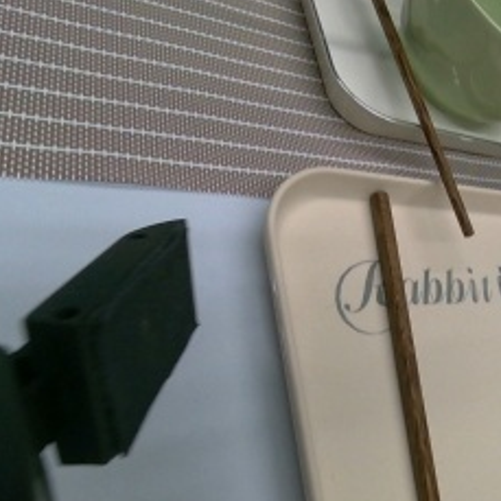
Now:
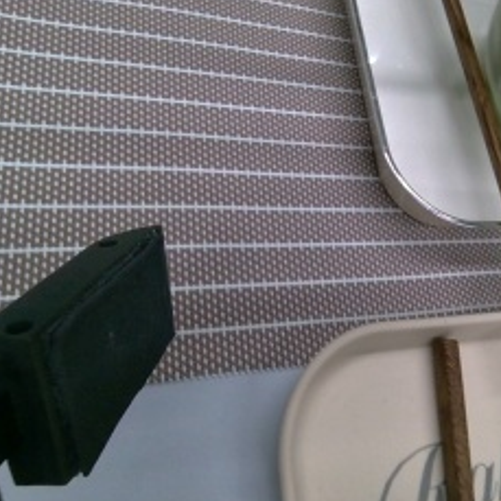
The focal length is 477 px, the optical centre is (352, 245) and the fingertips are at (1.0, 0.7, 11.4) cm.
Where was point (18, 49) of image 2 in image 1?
out of view
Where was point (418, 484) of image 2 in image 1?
[364, 283]
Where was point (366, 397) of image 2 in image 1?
[323, 223]
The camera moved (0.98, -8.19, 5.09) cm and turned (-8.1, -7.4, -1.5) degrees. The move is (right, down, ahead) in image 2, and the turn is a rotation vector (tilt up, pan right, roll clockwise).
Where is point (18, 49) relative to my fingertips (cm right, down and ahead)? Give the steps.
In image 1: out of view, so can't triangulate
Estimated depth ≈ 13.7 cm
Right of the camera = (x - centre x) · depth / focal length = (18 - 352) · 13.7 / 477 = -9.6 cm
Down from the camera = (y - centre y) · depth / focal length = (49 - 245) · 13.7 / 477 = -5.6 cm
From the fingertips = (right, down, depth) - fingertips = (-9.6, -5.6, 13.7) - (1.0, 0.7, 11.4) = (-10.6, -6.3, 2.3) cm
Between the fingers? no
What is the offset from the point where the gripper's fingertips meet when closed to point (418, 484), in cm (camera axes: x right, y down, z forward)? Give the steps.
In image 1: (364, 283)
Lens distortion: small
Without the rotation = (364, 283) rotated by (8.1, 7.4, 1.5) degrees = (426, 217)
Shift in y = 217 - 484 = -267 px
Pixels from centre = 217 - 245 = -28 px
Depth = (focal length · move down - pixels from centre · move ahead) / shift = (477 · (-8.19) - (-28) · 5.09) / (-267) = (-3906.63 - (-142.52)) / (-267) = -3764.11 / (-267) = 14.1 cm
Right of the camera = (x - centre x) · depth / focal length = (418 - 352) · 14.1 / 477 = 2.0 cm
Down from the camera = (y - centre y) · depth / focal length = (484 - 245) · 14.1 / 477 = 7.1 cm
From the fingertips = (right, down, depth) - fingertips = (2.0, 7.1, 14.1) - (1.0, 0.7, 11.4) = (1.0, 6.4, 2.7) cm
Between the fingers? no
